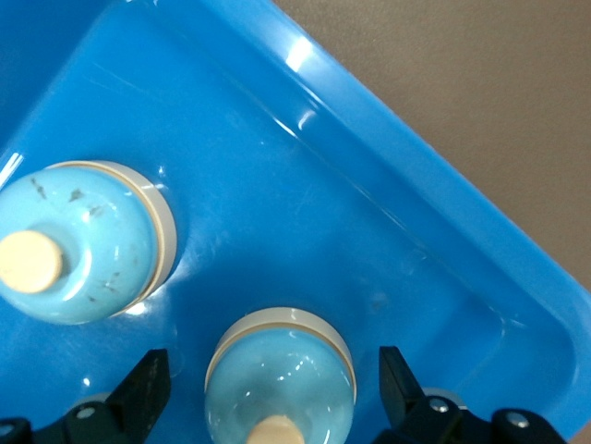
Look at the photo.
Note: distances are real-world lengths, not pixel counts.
need distance pixel (194, 121) to pixel (75, 253)
Looks like 6.8 cm.

Depth of pixel (168, 303) minus depth of pixel (75, 253)?
Roughly 4.6 cm.

What's the camera depth reading for pixel (17, 426)?
Approximately 9.7 cm.

In terms of depth, which comes first from the camera: pixel (423, 252) or pixel (269, 26)?
The closer one is pixel (269, 26).

Depth of pixel (194, 121) from the viewer?
It's about 14.7 cm away.

What's the depth of pixel (331, 223) in this frame?
I'd say 15.2 cm.

